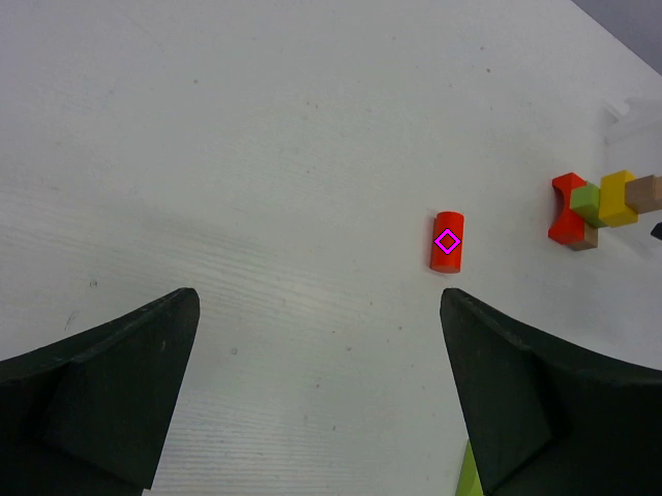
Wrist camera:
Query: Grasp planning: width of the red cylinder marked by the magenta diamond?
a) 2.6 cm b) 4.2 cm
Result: a
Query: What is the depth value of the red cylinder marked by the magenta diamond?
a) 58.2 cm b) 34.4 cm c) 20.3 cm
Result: b
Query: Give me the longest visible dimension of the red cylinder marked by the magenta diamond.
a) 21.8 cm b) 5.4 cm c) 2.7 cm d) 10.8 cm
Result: b
